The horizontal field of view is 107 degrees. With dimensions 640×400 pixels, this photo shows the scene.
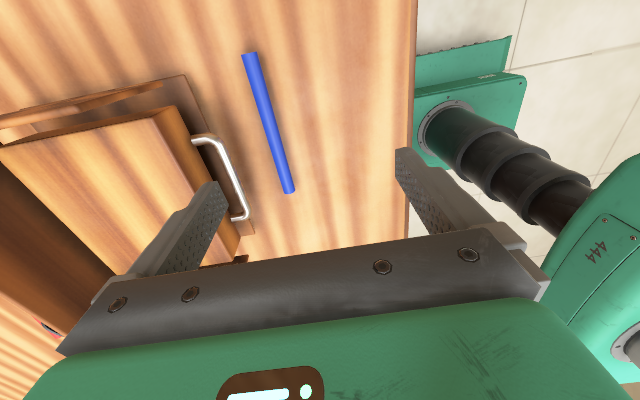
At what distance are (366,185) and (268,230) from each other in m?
0.14

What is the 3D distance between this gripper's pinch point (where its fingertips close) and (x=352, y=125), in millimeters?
121

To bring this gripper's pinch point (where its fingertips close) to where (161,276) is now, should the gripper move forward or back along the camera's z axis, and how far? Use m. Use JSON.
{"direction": "back", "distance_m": 0.082}

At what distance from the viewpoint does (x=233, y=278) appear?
65 millimetres

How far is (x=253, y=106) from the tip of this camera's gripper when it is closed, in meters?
0.12

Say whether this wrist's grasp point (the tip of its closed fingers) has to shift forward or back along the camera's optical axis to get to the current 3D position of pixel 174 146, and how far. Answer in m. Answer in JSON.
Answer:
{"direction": "forward", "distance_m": 0.034}

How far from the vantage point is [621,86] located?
100.2cm

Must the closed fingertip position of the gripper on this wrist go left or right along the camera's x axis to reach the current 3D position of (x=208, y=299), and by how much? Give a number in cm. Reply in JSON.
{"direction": "left", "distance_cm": 2.0}

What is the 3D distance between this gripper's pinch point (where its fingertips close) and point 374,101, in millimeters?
132

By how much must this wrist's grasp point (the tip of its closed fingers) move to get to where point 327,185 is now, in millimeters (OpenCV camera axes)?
(17, -4, 133)

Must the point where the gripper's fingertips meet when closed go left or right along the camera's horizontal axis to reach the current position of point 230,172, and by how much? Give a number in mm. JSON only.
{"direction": "left", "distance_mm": 76}

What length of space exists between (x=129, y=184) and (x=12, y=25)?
15.6 cm

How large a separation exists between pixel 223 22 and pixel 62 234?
0.807 feet

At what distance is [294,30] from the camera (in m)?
0.20

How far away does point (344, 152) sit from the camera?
0.26 metres

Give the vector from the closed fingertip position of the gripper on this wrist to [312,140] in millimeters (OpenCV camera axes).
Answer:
(0, -50, 101)

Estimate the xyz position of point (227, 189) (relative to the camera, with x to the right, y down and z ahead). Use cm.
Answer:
(-10.5, -1.2, 27.1)

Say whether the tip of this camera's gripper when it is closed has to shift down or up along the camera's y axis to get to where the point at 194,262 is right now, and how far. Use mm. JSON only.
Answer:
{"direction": "down", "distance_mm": 43}

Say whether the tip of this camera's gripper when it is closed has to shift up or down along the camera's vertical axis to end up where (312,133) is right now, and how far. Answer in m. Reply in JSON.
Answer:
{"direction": "up", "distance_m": 0.056}

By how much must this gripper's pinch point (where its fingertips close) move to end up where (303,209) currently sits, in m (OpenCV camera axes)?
(-0.013, 0.026, 0.152)
